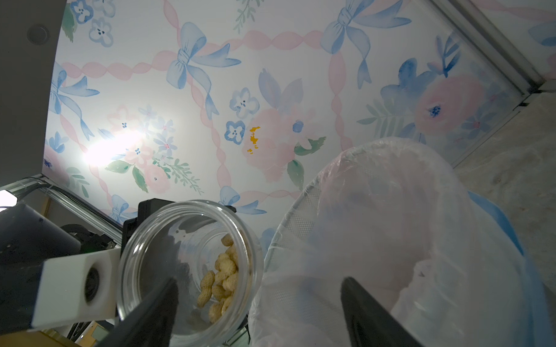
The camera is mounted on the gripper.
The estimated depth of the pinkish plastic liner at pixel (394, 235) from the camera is 327 mm.
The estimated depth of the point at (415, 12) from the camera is 464 mm.
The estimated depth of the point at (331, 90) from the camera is 515 mm.
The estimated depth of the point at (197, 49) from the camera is 473 mm.
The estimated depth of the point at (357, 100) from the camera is 523 mm.
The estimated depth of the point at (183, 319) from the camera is 152 mm.
